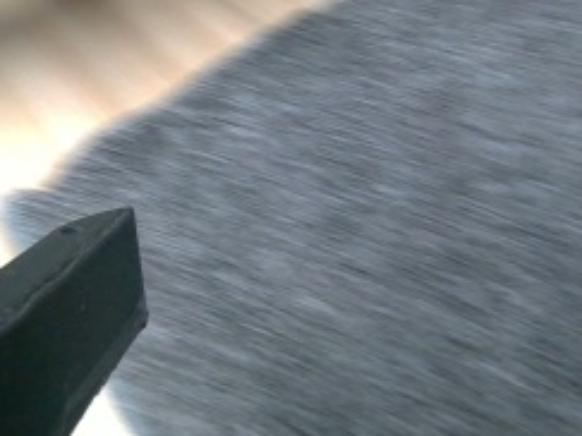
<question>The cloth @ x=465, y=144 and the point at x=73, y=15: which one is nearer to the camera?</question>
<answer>the cloth @ x=465, y=144</answer>
